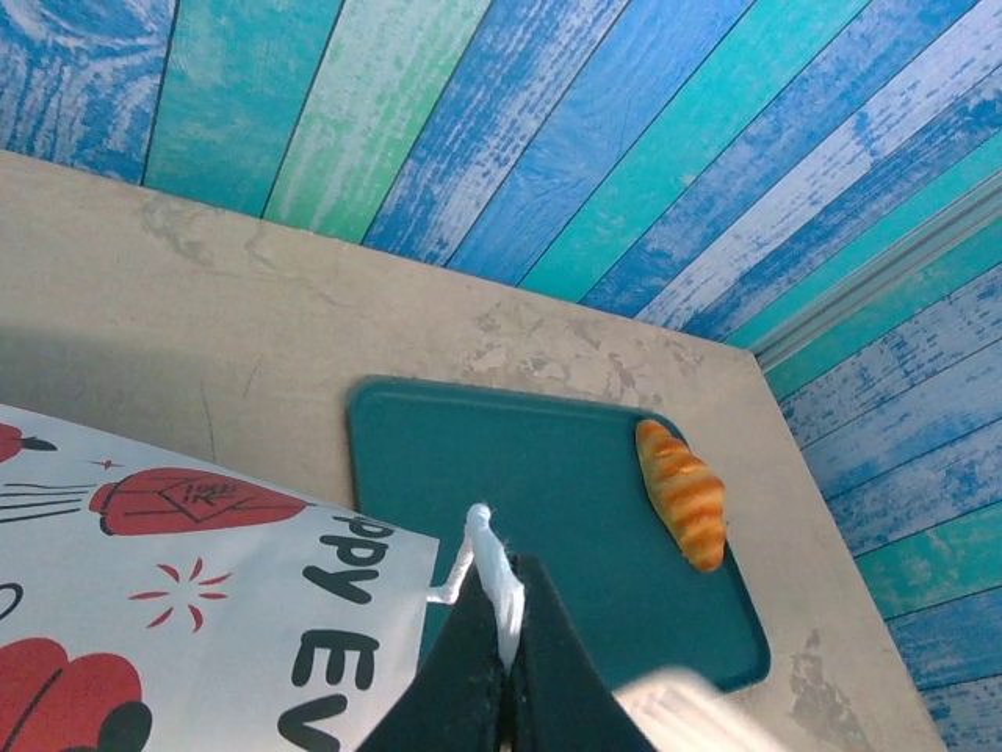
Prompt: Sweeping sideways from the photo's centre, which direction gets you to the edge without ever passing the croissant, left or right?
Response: Left

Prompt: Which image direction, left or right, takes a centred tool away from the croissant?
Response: Left

